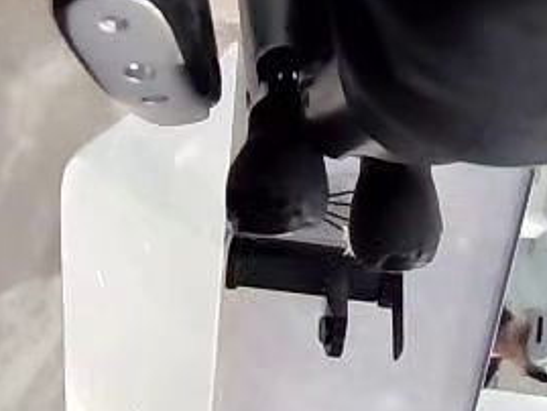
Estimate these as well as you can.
How far away does the point at (291, 64) sit from the point where this was shot? Round it.
11 centimeters.
What's the depth of the point at (247, 190) in this frame? Round it.
11 centimeters.
From this vantage point, how far off is the point at (389, 86)? Round it.
8 centimeters.
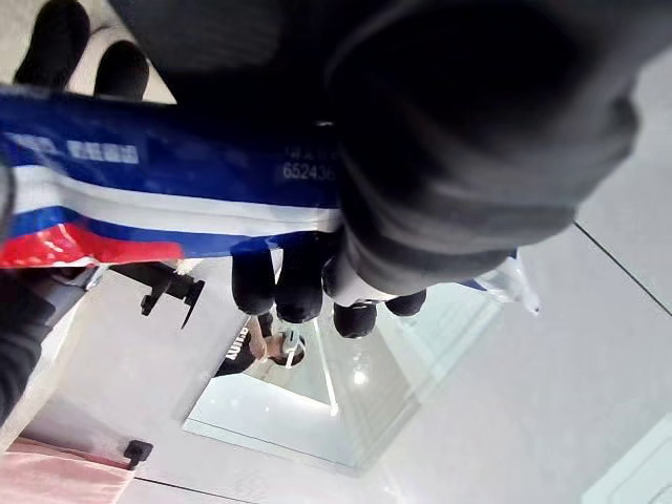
How far away does the point at (100, 109) sit from the point where this was shot? Round it.
7 centimeters.
What's the depth of the point at (72, 131) in this frame? Round it.
7 centimeters.
From this vantage point, how far off is the point at (574, 431)? Round it.
114 centimeters.
